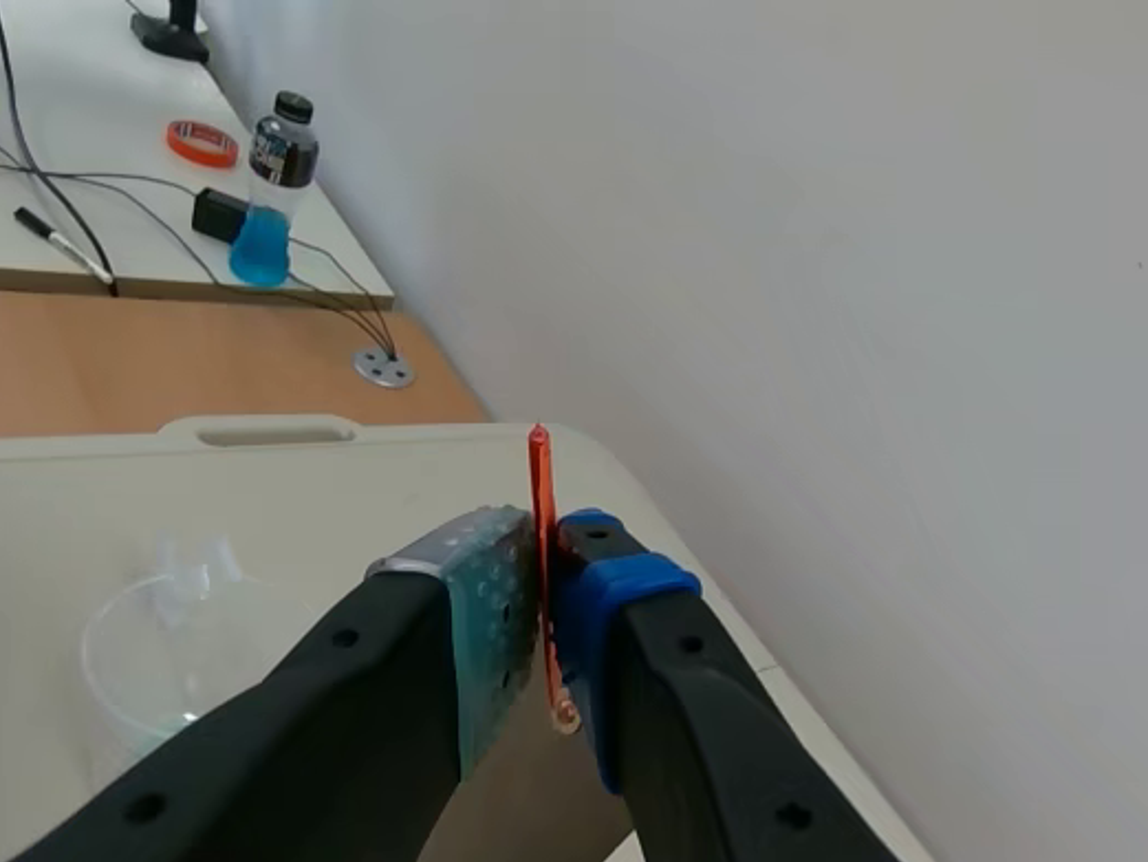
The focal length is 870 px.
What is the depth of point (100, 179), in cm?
104.8
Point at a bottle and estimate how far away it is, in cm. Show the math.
Pixel: (285, 153)
Opposite edges: (255, 285), (297, 96)
Apparent span = √((297 - 255)² + (285 - 96)²) = 194 px
Actual span ≈ 22.7 cm
Distance from the camera = focal length · actual span / apparent span = 870 · 22.7 / 194 = 101.8 cm
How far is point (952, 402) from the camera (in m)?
0.660
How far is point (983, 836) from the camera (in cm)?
68.3
